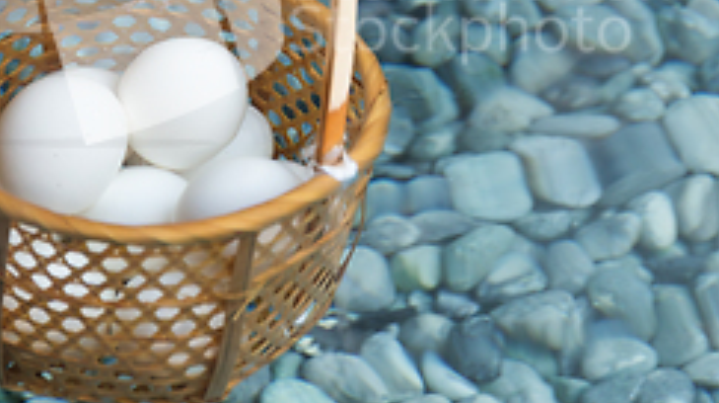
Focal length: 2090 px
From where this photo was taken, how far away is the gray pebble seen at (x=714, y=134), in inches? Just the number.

44.9

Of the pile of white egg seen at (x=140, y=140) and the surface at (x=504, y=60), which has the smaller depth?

pile of white egg seen at (x=140, y=140)

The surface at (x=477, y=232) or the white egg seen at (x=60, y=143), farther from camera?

surface at (x=477, y=232)

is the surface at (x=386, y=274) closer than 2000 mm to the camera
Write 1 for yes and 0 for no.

1

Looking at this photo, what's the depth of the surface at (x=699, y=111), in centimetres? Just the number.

115.2

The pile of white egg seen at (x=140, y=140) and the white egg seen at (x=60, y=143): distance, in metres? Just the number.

0.058

